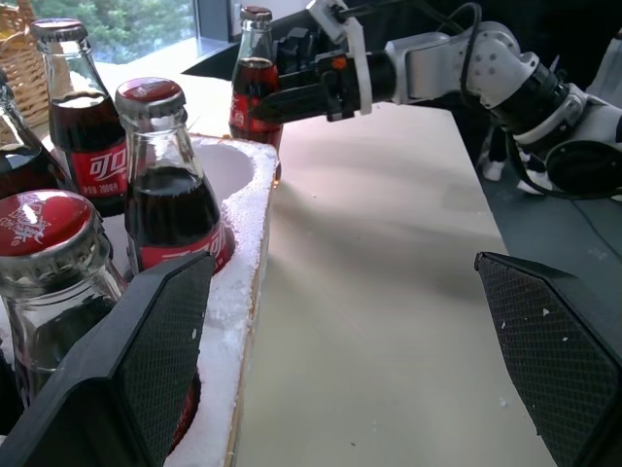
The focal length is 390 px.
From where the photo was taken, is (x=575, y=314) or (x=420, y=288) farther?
(x=420, y=288)

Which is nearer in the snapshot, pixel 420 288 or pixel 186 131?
pixel 186 131

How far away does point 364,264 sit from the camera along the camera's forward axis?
32.2cm

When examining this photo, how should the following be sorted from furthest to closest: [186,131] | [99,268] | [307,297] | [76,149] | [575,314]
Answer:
1. [307,297]
2. [76,149]
3. [186,131]
4. [99,268]
5. [575,314]

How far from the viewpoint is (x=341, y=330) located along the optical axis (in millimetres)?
270

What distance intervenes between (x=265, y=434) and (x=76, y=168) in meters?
0.188

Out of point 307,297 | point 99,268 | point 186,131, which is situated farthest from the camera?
point 307,297

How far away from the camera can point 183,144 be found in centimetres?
16.8

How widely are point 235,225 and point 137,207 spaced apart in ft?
0.164

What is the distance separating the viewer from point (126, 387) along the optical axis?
0.059 metres

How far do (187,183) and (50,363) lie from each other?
9.1cm

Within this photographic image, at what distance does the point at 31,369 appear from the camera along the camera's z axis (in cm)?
10.6

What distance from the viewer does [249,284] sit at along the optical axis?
0.174 metres

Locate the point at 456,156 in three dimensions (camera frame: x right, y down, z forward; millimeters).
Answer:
(186, -102, 491)

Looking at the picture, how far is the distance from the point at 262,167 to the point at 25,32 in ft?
1.178

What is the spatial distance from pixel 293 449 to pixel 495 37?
35.1 cm

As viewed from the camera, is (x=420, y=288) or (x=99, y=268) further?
(x=420, y=288)

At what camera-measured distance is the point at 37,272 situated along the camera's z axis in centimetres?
8.5

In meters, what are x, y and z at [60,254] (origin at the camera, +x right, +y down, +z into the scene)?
(-0.056, 0.004, 0.085)

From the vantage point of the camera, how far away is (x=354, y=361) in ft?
0.830

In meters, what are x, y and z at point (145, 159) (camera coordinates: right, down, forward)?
(-0.070, -0.032, 0.162)

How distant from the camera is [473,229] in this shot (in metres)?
0.372
